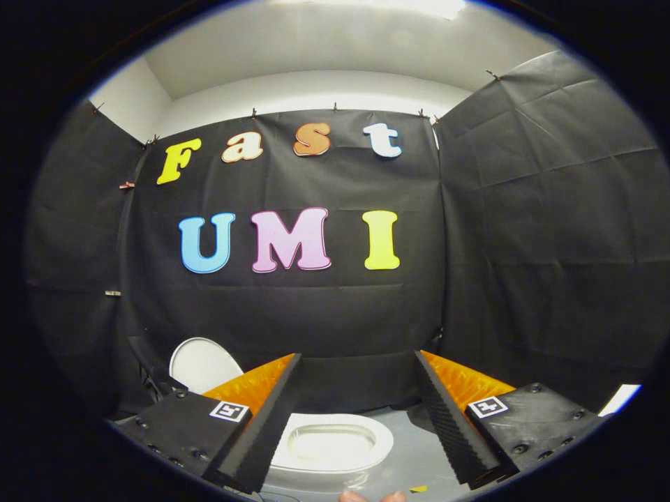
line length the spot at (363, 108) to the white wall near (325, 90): 0.389 m.
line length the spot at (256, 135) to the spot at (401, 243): 1.090 m.
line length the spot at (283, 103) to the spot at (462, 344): 1.969 m.
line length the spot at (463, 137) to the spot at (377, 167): 0.511 m.
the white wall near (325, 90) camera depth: 1.223 m.
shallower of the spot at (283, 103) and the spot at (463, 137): The spot at (463, 137).
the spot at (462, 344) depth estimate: 0.866 m.
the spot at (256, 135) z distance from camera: 1.102 m.
